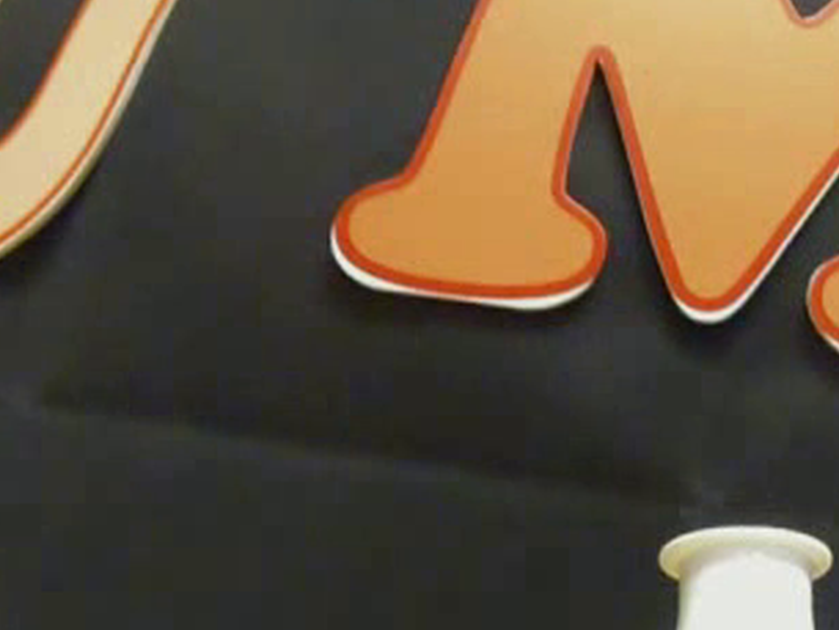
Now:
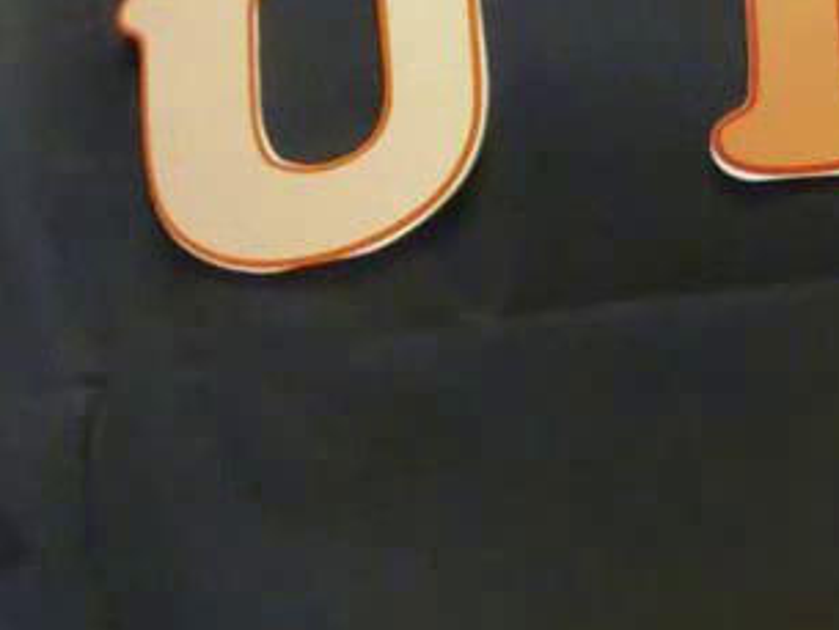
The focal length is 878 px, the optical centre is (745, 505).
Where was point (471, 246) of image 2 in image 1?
[39, 301]
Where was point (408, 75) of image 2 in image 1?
[67, 72]
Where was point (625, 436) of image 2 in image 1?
[117, 601]
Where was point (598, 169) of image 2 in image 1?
[198, 228]
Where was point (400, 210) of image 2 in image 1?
out of view
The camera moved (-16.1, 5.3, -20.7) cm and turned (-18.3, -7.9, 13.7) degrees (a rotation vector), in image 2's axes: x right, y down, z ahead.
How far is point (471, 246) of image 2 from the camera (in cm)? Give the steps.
Same point in image 1: (39, 301)
Lens distortion: too large to triangulate
Depth ≈ 53.6 cm
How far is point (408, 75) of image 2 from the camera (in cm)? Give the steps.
Same point in image 1: (67, 72)
Lens distortion: too large to triangulate
Depth ≈ 48.6 cm
